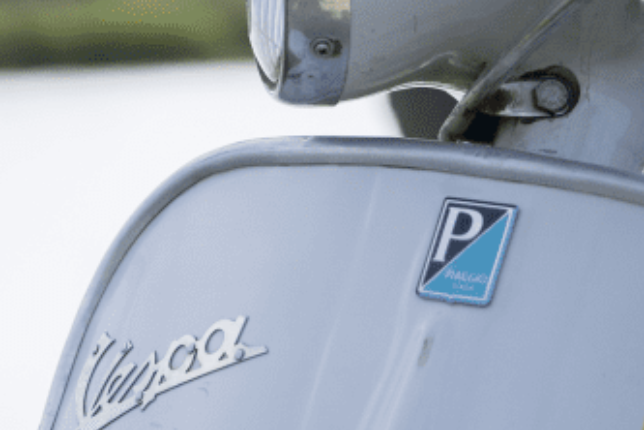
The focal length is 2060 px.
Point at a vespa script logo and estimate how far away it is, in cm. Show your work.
Location: (151, 374)
Endpoints: (74, 407), (244, 328)
Size in pixels = sqrt((244 - 74)**2 + (407 - 328)**2) = 187 px
Physical size ~ 8.7 cm
Depth = focal length * physical size / size in pixels = 2060 * 8.7 / 187 = 95.8 cm
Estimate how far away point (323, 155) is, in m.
0.95
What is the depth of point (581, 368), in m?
0.86
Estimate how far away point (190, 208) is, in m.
1.00
